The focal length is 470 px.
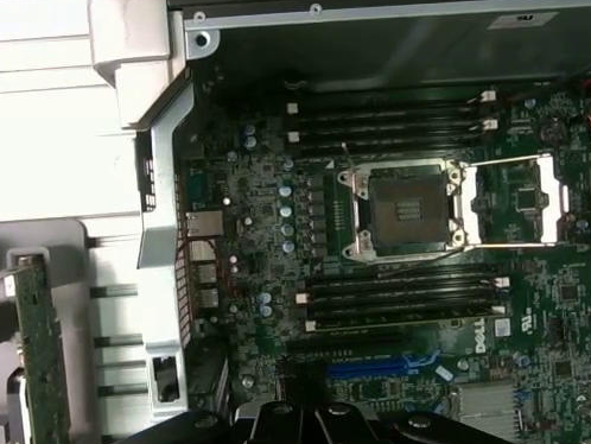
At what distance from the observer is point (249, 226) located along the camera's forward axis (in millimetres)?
349

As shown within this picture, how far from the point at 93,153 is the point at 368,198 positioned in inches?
8.49

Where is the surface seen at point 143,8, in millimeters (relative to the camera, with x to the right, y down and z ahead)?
(-64, -90, 196)

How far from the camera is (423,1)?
0.684ft

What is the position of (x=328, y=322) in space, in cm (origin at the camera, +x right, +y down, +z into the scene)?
(2.3, 7.3, 33.9)

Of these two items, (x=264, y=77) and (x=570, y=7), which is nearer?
(x=570, y=7)

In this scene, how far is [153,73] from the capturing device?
7.86 inches

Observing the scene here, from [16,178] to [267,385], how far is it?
0.254 metres

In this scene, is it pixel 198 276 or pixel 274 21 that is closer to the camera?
pixel 274 21

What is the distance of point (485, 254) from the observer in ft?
1.182

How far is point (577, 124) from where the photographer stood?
36.6cm

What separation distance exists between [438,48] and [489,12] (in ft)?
0.239

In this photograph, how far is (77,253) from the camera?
35.5 cm

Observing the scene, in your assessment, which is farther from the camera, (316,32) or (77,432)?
(77,432)

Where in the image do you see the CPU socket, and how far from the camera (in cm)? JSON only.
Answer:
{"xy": [410, 209], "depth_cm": 35.6}

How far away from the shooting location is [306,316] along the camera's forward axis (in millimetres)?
337

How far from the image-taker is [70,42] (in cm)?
35.7

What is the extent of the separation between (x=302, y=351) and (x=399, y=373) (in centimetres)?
7.6

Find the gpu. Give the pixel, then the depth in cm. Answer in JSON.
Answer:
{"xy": [40, 363], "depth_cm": 29.7}
